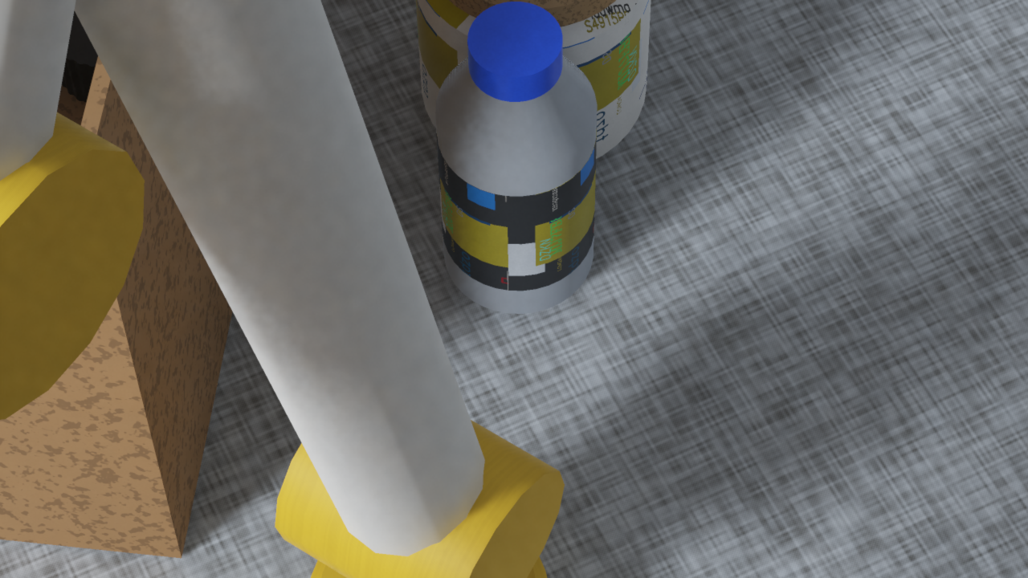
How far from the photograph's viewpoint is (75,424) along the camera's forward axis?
0.83 metres

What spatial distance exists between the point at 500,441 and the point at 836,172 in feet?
0.77

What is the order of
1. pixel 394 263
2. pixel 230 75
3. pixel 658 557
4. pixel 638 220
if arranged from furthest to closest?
pixel 638 220 > pixel 658 557 > pixel 394 263 > pixel 230 75

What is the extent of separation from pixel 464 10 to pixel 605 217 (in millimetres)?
102

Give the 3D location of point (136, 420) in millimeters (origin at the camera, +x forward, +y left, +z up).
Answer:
(828, 114, -39)

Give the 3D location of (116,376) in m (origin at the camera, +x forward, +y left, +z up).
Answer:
(0.807, 0.116, -0.026)

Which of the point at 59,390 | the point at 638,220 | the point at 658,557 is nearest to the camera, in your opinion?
the point at 59,390

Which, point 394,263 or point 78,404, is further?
point 78,404

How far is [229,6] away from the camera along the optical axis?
19.69 inches

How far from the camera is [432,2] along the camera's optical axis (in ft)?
3.05

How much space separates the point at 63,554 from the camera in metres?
0.91

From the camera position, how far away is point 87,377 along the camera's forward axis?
80.9cm

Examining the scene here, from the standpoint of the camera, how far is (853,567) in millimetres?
902

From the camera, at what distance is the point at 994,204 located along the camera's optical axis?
978 millimetres

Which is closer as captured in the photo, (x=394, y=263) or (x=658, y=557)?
(x=394, y=263)

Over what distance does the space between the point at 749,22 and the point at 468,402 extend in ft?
0.63

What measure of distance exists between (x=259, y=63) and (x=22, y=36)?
0.07m

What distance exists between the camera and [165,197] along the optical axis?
0.82m

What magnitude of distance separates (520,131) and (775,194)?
139 mm

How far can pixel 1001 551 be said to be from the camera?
90.4 centimetres

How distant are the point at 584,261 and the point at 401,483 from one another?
0.24 m

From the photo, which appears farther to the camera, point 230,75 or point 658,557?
point 658,557

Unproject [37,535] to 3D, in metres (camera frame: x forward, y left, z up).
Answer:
(0.903, 0.156, -0.081)
